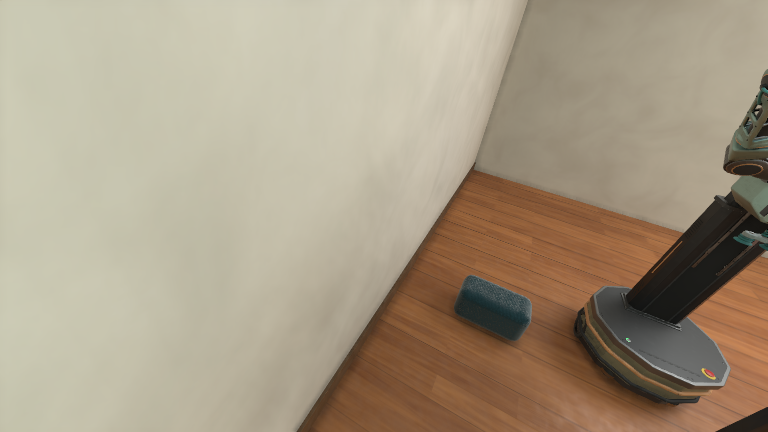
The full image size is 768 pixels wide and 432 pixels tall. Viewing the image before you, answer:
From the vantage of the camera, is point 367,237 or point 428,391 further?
point 428,391

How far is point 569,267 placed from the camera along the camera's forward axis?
2.121 metres

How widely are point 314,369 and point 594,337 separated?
1439mm

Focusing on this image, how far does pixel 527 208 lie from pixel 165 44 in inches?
120.15

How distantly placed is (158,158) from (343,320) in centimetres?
88.4

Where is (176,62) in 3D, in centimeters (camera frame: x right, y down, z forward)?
(-20.9, -15.5, 27.9)

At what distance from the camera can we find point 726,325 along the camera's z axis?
5.994 ft

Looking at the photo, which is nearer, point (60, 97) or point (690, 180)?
point (60, 97)

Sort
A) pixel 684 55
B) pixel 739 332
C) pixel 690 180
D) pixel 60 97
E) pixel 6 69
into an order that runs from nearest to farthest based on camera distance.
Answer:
pixel 6 69 < pixel 60 97 < pixel 739 332 < pixel 684 55 < pixel 690 180

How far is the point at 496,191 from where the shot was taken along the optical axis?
3.051m

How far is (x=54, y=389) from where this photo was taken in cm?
28.5

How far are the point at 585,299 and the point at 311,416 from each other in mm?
1835

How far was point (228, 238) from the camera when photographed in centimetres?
41.7

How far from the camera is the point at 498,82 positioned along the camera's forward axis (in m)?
2.742

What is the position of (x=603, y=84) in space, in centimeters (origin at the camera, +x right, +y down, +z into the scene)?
(203.7, -122.0, 256.4)

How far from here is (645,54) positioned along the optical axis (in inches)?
92.74

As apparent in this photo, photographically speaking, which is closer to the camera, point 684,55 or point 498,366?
point 498,366

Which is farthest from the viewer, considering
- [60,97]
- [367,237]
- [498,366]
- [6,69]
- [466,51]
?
[498,366]

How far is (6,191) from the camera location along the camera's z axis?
21.1 centimetres

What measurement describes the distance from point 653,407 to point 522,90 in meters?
2.710

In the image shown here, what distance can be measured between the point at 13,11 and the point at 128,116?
0.284 feet

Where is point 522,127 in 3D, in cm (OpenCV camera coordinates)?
(151.6, -96.8, 302.4)

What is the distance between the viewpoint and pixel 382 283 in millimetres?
1392
